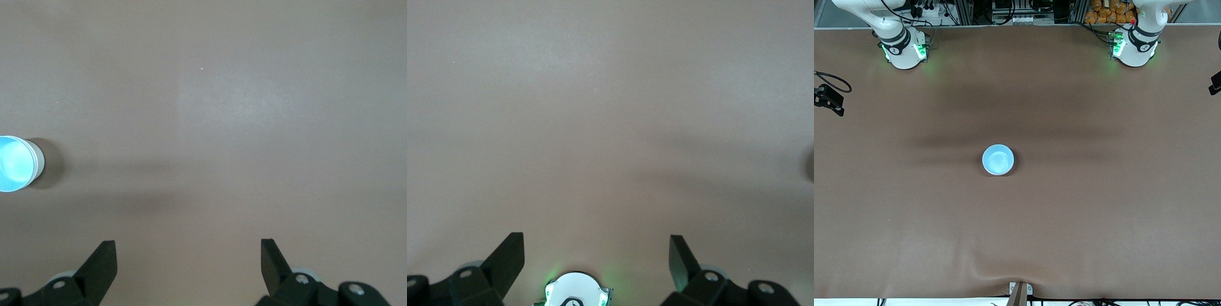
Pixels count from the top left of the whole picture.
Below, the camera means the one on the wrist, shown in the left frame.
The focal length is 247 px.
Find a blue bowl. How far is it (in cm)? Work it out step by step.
Location: (9, 163)
Endpoints: (22, 139), (22, 188)
Apparent size = 188 - 139 = 49 px
True size ≈ 10.3 cm
Distance from the camera = focal length * true size / apparent size = 247 * 10.3 / 49 = 51.9 cm
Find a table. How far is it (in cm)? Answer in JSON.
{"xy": [188, 249], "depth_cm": 60.4}
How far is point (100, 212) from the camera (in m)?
0.589
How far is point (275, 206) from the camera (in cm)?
59.8
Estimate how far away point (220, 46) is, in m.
0.554
